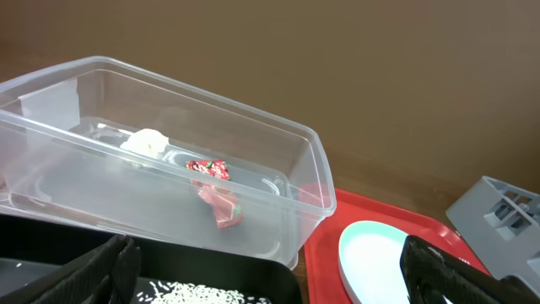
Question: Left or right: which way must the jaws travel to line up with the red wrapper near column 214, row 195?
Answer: left

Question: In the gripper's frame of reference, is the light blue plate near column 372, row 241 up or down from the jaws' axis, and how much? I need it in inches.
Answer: 8.1 inches down

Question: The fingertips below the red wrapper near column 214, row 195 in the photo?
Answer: yes

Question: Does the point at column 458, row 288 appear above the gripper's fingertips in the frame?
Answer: no

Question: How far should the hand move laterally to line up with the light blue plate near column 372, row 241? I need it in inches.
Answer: 5.6 inches right

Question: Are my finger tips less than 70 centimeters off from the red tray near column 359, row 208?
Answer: yes

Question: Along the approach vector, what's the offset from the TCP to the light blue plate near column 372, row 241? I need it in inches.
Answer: 8.6 inches

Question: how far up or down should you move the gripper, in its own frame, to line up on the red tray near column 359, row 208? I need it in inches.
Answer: 8.3 inches down

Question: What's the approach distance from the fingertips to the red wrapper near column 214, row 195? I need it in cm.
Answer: 12.5 centimeters

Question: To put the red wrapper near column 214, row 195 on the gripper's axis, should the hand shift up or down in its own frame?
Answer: down

